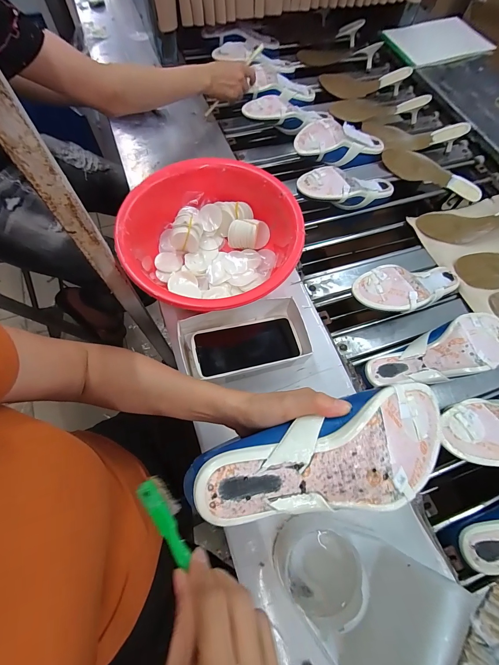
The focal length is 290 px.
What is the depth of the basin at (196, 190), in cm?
49.6
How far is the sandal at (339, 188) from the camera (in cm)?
64.0
